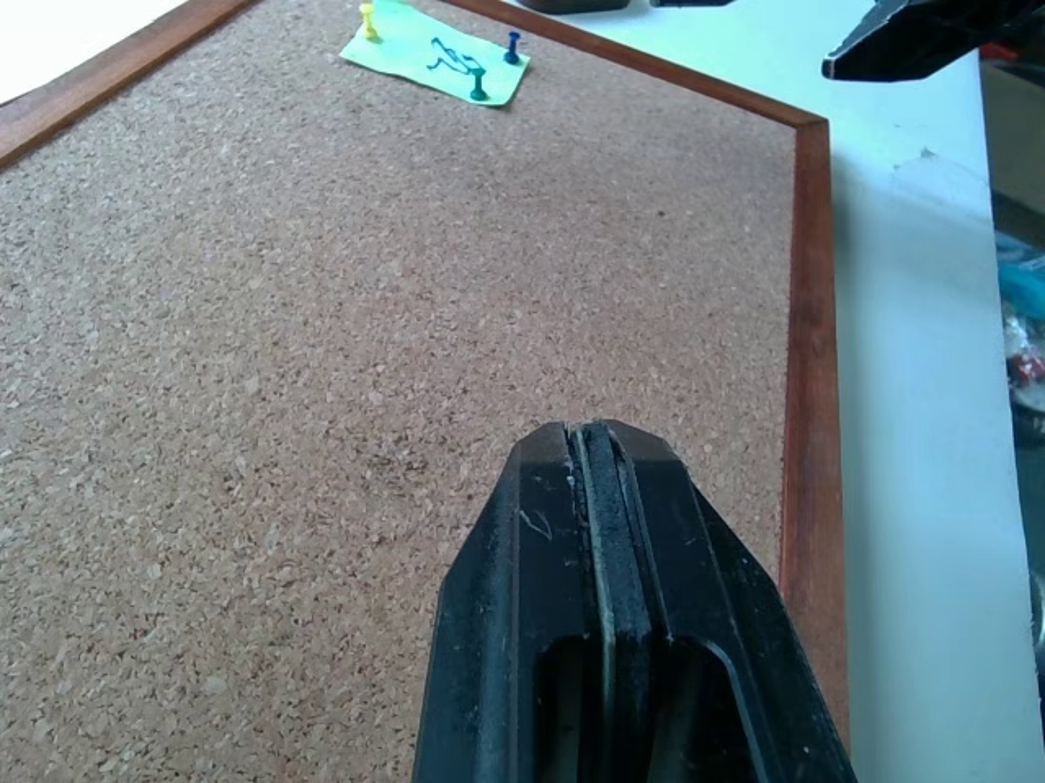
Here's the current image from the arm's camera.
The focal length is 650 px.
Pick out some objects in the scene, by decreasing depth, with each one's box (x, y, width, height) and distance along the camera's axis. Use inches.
green paper note: [341, 0, 188, 106]; 11.6 in
cork board: [0, 0, 844, 781]; 7.4 in

